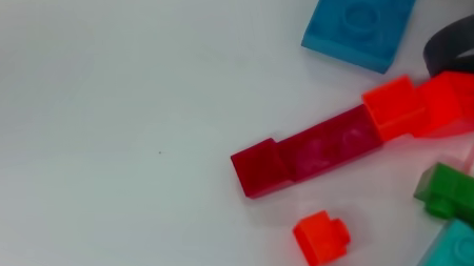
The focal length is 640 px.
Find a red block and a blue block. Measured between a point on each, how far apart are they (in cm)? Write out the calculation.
Red block: at (323, 237), depth ~ 20.7 cm
Blue block: at (363, 11), depth ~ 23.1 cm
Offset in the image plane ~ 8.1 cm
Depth offset = 23.1 - 20.7 = 2.4 cm
Total distance = sqrt(offset in the image plane**2 + depth offset**2) = sqrt(8.1**2 + 2.4**2) = 8.4 cm
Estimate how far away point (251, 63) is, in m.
0.236
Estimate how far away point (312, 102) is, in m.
0.231
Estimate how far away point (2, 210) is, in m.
0.224
